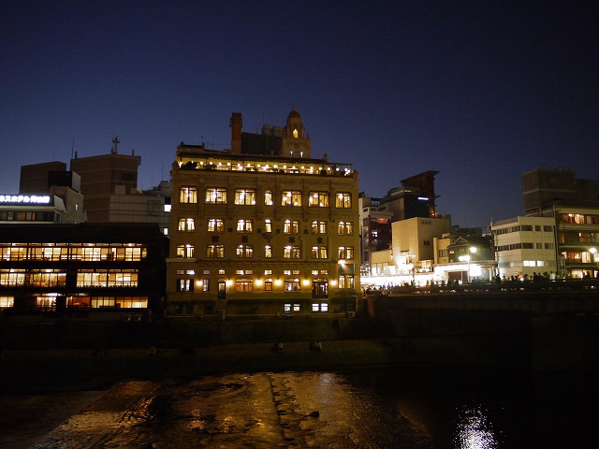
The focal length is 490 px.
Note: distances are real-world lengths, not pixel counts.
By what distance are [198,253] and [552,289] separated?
1955 inches

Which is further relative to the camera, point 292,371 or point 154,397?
point 292,371

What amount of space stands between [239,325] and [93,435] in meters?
33.2

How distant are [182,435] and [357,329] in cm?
3866

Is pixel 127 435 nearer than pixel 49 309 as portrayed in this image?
Yes

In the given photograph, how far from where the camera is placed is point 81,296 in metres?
75.8

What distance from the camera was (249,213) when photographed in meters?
78.9

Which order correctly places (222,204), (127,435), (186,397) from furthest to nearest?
(222,204)
(186,397)
(127,435)

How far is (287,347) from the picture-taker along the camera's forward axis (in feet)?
200

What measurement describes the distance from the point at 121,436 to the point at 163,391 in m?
12.6

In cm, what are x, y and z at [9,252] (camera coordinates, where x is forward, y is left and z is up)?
(7625, 4506, -429)

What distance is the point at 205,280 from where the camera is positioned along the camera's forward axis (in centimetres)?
7619

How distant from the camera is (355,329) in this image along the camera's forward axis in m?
68.5

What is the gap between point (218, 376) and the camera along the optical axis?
174ft

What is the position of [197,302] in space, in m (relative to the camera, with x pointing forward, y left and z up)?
(74.94, 15.52, -11.95)

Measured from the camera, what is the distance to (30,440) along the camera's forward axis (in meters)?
33.4

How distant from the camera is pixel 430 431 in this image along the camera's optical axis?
34.9 metres

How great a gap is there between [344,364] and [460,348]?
15.4 meters

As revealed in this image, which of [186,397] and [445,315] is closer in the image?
[186,397]

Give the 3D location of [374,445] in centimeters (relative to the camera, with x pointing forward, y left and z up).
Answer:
(3203, -492, -1446)

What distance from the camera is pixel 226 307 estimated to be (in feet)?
246

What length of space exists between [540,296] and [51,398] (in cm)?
4970

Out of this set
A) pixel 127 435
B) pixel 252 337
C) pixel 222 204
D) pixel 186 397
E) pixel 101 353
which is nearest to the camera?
pixel 127 435
